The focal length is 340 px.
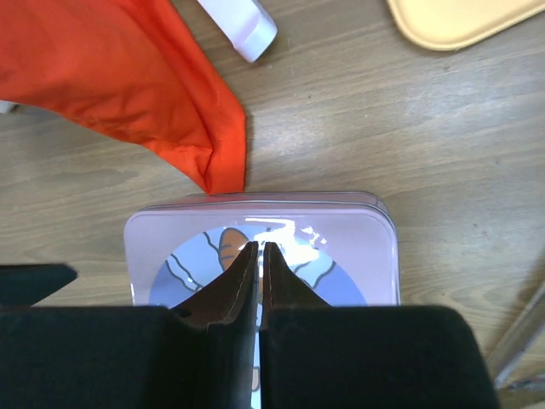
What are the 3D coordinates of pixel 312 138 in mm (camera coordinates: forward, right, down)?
(250, 28, -51)

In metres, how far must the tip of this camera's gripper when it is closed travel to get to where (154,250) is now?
0.113

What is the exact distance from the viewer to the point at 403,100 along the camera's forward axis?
0.226 m

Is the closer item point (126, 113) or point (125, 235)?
point (126, 113)

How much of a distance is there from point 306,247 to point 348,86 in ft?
0.389

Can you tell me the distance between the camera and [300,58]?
242 millimetres

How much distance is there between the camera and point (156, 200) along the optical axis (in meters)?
0.305

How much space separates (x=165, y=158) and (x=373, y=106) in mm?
170

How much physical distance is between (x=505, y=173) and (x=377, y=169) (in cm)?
8.0

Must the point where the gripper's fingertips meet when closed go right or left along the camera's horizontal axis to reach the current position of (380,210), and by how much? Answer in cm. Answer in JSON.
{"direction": "right", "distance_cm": 6.8}

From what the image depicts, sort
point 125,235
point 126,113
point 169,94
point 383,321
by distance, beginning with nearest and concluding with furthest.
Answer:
point 383,321, point 126,113, point 169,94, point 125,235

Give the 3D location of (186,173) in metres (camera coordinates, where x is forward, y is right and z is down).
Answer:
(0.276, -0.073, -0.027)

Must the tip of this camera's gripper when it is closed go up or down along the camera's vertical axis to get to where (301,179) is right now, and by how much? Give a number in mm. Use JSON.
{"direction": "up", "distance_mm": 40}

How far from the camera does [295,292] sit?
3.49 inches

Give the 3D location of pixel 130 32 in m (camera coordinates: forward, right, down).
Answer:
(0.198, -0.086, -0.104)

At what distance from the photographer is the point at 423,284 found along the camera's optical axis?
0.244 metres

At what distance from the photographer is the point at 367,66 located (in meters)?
0.229

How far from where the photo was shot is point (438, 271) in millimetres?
239

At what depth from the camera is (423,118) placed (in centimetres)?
22.4

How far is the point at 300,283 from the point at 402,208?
0.167 metres

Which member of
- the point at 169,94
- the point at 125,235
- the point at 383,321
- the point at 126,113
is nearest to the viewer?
the point at 383,321

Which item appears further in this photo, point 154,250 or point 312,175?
point 312,175

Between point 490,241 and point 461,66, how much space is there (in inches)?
4.62

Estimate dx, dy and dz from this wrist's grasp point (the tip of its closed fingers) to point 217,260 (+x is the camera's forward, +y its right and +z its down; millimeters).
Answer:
(69, -31, 16)

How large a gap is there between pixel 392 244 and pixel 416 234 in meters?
0.062

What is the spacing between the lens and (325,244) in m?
0.199

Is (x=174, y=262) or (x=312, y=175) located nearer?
(x=174, y=262)
